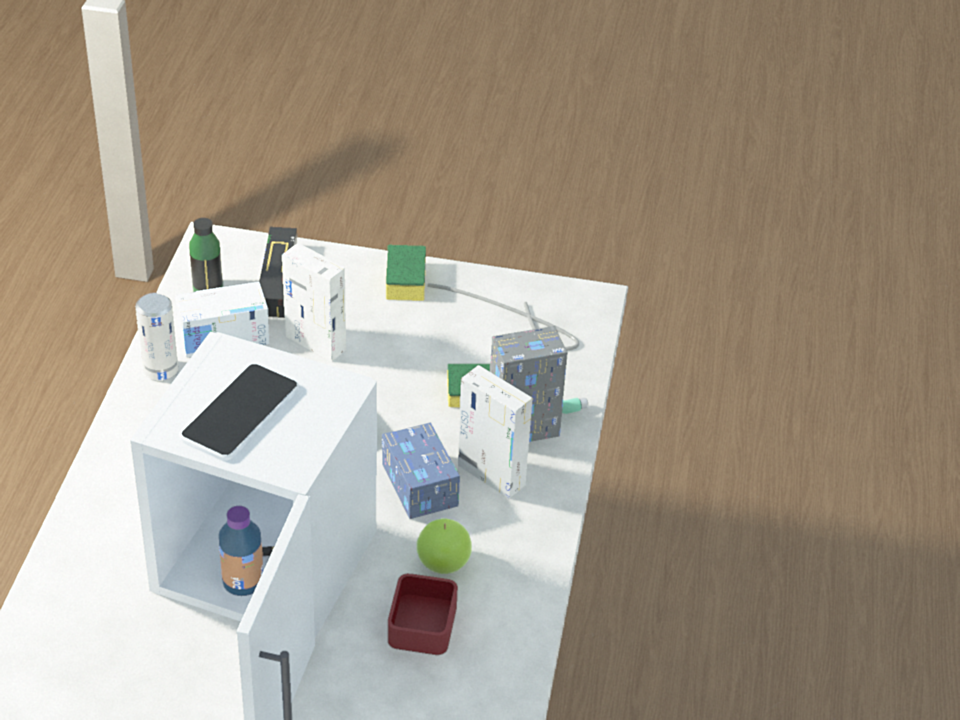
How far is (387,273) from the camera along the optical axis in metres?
2.881

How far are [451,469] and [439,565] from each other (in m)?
0.157

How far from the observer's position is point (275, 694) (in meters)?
2.211

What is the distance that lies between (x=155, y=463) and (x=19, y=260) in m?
1.873

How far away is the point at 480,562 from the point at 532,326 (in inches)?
19.34

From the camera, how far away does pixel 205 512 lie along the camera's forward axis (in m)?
2.508

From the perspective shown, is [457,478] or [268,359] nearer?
[268,359]

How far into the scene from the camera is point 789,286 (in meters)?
4.068

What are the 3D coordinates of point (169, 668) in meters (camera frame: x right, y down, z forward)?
(-0.399, 0.396, 2.342)

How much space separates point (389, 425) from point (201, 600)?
1.396 feet

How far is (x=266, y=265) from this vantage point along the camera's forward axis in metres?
2.882

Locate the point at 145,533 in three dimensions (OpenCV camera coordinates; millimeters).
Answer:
(-432, 224, 2355)

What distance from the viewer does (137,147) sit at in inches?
148.87

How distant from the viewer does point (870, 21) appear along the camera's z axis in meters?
4.903

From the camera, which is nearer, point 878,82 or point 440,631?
point 440,631

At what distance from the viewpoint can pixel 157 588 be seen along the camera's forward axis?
7.952 feet

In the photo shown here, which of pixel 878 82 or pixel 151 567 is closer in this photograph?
pixel 151 567

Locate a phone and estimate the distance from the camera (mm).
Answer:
(239,411), 2275 mm
